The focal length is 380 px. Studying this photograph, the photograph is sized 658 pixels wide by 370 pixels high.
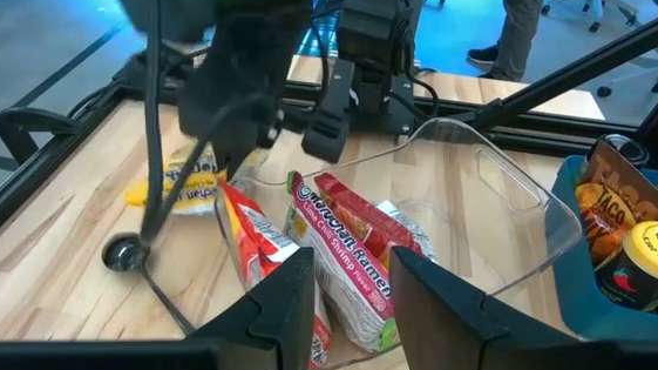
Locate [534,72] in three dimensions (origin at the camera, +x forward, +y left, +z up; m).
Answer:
(2.267, -1.208, 0.663)

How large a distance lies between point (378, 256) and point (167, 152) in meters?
0.34

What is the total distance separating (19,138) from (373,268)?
49.9cm

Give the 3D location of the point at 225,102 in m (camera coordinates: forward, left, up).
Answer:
(0.246, 0.067, 0.053)

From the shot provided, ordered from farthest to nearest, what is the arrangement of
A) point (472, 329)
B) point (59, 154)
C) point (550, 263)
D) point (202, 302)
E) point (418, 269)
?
point (59, 154)
point (550, 263)
point (202, 302)
point (418, 269)
point (472, 329)

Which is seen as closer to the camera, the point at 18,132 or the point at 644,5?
the point at 18,132

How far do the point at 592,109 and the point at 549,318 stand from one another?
39.3 cm

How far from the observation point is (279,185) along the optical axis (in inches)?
17.80

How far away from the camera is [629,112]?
207.1cm

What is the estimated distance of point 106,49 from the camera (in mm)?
2401

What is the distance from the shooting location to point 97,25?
2644mm

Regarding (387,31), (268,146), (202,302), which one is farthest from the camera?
(387,31)

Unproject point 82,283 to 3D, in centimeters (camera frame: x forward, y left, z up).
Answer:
(34.9, 23.3, -9.3)

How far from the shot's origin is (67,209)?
41.0 centimetres

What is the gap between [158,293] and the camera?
33.6 centimetres

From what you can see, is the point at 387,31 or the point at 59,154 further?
the point at 59,154

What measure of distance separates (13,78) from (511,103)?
2673 mm

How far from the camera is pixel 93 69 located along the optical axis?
7.338 ft

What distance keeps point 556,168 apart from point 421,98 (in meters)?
0.20

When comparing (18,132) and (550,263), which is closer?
(550,263)

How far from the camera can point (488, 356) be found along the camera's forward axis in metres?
0.06

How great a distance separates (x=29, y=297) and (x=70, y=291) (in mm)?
35

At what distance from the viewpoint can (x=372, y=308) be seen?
0.24 metres
